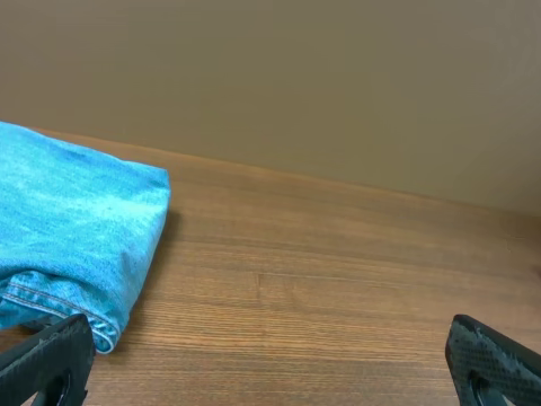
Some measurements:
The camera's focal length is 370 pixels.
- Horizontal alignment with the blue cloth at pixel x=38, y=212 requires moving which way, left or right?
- left
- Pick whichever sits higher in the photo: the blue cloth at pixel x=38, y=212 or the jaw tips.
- the blue cloth at pixel x=38, y=212
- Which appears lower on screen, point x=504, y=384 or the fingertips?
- point x=504, y=384
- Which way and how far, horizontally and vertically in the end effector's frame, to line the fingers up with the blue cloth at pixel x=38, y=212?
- left: 7.9 in and down: 2.8 in
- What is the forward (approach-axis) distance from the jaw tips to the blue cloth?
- 8.1 in
